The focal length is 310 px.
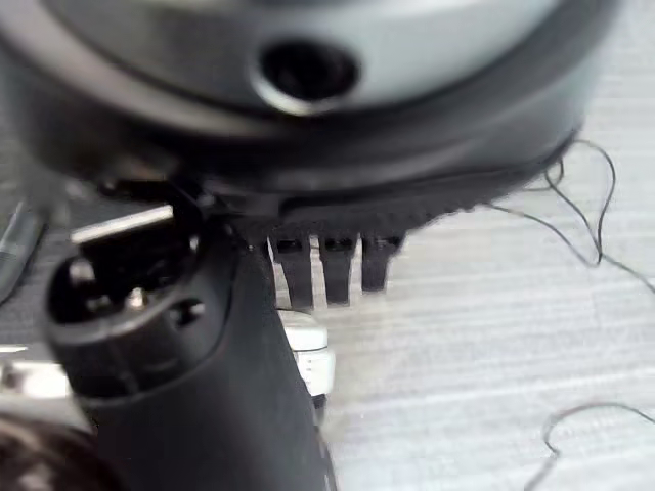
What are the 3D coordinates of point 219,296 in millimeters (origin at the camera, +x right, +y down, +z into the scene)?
(-19, 7, 56)

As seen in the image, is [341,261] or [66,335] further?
[341,261]

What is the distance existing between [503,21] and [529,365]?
0.714 metres

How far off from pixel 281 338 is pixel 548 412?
2.413 feet

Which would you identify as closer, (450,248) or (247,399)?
(247,399)

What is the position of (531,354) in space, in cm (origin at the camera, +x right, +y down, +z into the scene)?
(40.3, 19.2, 60.4)

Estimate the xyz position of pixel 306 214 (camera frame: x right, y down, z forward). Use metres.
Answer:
(-0.005, -0.010, 0.072)

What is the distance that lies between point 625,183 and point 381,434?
721 mm

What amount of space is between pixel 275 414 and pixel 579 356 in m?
0.757

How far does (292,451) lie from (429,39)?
0.280 ft

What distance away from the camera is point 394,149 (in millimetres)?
56

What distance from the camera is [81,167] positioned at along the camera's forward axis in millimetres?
53

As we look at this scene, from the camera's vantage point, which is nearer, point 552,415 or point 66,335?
point 66,335

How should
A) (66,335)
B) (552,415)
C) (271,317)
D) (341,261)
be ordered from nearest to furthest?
(66,335) < (271,317) < (341,261) < (552,415)

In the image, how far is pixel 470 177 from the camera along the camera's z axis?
0.215 ft

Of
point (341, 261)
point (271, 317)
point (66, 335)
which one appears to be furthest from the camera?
point (341, 261)

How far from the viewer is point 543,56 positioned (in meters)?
0.048

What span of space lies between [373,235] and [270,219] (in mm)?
32

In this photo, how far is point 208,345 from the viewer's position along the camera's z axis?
5.3 cm

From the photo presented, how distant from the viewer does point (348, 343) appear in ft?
1.987

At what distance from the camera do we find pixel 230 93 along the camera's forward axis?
47 mm

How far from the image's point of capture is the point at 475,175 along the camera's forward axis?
0.065 m

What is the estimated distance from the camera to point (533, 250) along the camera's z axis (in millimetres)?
625
